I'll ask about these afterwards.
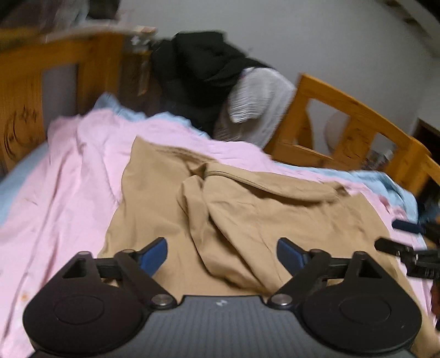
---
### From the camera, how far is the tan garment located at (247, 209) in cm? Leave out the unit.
25.1

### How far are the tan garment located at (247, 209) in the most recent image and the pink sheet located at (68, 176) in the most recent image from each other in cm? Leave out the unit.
26.0

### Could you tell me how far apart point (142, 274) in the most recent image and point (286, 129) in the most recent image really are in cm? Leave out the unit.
52.8

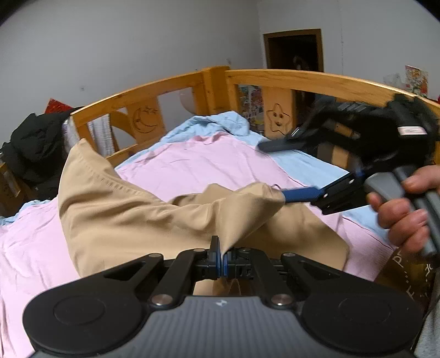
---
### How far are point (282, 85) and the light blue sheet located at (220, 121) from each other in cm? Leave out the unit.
26.4

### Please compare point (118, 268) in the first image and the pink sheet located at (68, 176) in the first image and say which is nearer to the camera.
point (118, 268) in the first image

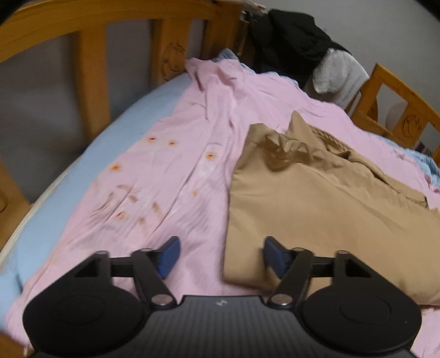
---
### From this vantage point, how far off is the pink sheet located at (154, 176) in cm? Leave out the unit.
23.0

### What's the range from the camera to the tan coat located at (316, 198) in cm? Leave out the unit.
20.3

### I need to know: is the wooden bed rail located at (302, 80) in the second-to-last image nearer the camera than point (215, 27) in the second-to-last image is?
yes

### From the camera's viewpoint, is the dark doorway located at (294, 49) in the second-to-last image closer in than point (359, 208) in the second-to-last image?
no

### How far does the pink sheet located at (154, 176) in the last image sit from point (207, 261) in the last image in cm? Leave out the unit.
11.7

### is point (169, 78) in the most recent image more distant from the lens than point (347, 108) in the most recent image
no

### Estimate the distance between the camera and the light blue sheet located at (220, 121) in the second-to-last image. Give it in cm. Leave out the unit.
69.3

